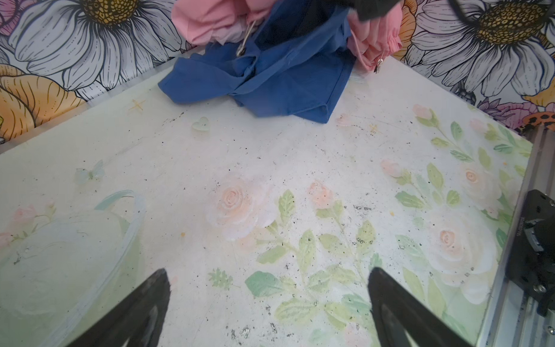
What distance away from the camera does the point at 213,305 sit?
10.81 inches

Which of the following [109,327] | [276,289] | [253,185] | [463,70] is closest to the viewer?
[109,327]

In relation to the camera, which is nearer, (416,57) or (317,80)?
(317,80)

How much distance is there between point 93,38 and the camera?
13.62 inches

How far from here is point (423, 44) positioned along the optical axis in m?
0.57

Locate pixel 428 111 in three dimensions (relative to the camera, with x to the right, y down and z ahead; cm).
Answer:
(35.6, -13.8, 48.8)

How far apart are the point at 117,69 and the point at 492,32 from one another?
0.84 meters

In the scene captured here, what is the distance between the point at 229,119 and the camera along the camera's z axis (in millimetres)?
405

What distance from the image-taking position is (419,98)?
50.4cm

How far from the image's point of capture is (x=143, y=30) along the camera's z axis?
397 mm

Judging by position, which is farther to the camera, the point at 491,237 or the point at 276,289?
the point at 491,237

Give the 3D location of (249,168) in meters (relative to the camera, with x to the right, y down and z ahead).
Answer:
(-0.051, -0.008, 0.366)

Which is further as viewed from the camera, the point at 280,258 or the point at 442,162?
the point at 442,162

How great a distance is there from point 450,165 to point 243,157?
1.379 ft

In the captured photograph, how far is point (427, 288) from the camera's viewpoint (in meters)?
0.32

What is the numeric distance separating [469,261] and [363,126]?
28.1 cm

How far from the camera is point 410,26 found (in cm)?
56.2

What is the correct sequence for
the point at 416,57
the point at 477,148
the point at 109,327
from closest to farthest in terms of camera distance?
the point at 109,327 < the point at 477,148 < the point at 416,57

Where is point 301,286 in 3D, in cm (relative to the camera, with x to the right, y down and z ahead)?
(3.3, 15.1, 29.8)

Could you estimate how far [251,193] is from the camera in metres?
0.35

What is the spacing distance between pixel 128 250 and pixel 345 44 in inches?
22.10

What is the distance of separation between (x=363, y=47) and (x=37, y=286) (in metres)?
0.70

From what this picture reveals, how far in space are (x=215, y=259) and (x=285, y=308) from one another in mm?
115
